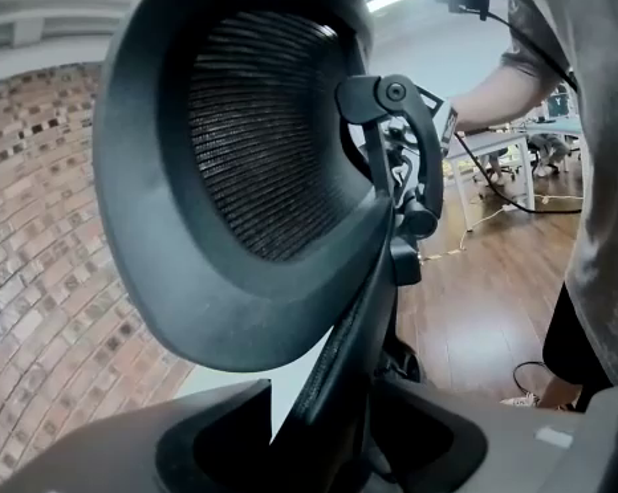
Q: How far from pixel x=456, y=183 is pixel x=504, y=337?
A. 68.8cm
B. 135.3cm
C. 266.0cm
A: B.
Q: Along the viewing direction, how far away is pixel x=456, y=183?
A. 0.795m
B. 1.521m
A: B.
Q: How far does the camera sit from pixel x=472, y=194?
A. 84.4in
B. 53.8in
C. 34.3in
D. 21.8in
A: A.
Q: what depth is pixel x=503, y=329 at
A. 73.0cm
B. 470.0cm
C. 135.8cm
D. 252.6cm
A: A.
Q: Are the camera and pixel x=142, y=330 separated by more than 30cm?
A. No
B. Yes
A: B.
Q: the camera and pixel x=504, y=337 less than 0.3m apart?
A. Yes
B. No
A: B.
